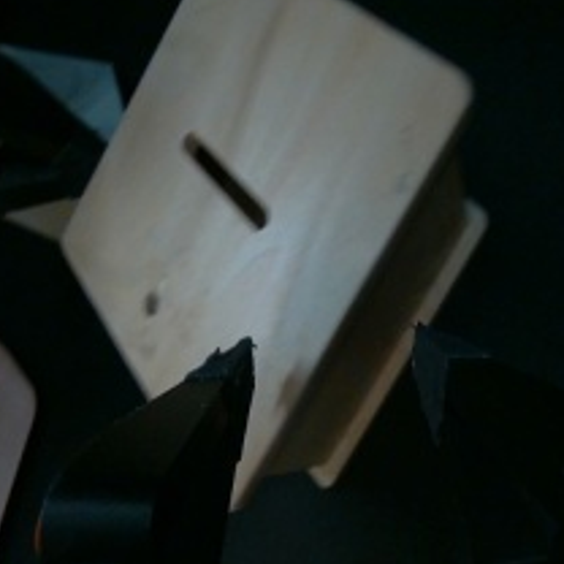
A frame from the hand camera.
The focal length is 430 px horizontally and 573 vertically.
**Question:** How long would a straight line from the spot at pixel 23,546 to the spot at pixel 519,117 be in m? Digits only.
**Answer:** 0.452

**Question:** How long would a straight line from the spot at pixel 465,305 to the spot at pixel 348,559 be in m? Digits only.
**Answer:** 0.128

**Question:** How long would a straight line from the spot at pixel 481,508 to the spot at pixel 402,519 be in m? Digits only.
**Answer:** 0.136

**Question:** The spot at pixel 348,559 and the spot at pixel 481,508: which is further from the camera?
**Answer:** spot at pixel 348,559

